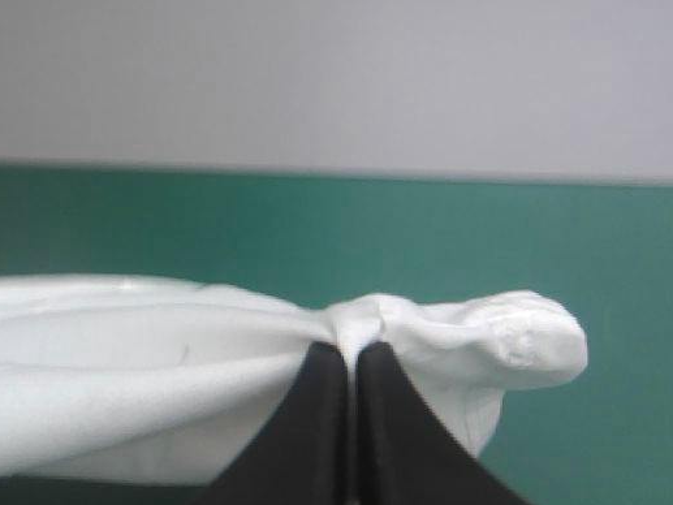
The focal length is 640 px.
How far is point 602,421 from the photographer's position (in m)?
0.412

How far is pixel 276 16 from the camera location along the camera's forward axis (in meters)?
0.629

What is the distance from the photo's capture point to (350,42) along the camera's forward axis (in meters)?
0.606

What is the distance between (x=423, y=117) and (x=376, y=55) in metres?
0.088

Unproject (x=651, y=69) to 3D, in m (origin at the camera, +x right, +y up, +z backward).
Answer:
(0.281, 0.163, -0.569)

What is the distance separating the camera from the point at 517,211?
1.636ft

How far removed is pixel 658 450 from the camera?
0.400 m

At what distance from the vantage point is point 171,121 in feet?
1.857

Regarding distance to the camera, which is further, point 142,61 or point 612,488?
point 142,61

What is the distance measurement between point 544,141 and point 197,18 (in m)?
0.356

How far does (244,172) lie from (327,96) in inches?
4.21

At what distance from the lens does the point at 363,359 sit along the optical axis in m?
0.110

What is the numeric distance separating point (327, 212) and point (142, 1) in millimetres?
326

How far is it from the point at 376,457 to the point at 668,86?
0.578 m

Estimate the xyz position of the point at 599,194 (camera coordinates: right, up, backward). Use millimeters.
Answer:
(205, 45, -502)

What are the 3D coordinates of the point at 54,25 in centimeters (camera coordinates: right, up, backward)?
(-28.1, 22.7, -63.7)

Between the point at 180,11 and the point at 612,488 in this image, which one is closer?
the point at 612,488

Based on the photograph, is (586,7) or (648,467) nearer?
(648,467)

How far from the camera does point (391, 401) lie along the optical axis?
0.095 metres

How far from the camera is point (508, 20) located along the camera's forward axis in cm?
61.0

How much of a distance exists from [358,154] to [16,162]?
29.2 cm
